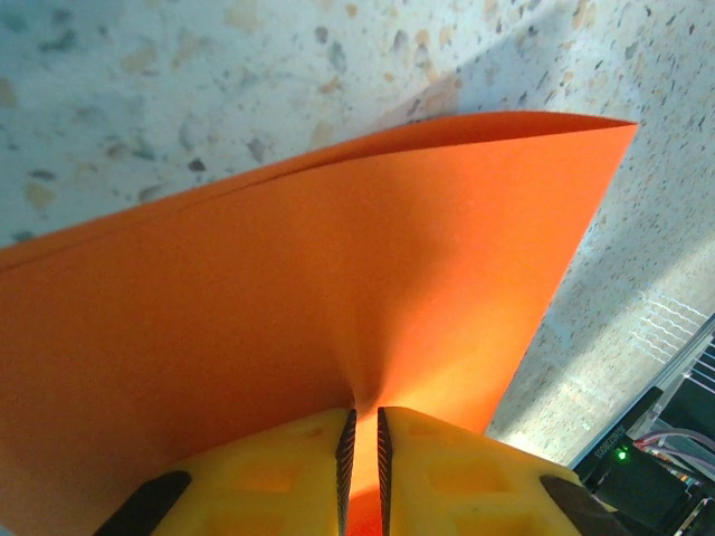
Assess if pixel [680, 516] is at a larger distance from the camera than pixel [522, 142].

Yes

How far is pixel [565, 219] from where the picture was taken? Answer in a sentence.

Its depth is about 9 cm.

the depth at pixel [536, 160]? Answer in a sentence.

The camera is 8 cm from pixel [536, 160].

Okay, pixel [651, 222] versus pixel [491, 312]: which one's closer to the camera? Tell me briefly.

Going with pixel [491, 312].

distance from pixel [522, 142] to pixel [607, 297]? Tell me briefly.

Estimated: 13 cm.

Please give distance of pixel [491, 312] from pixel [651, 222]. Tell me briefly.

10 cm

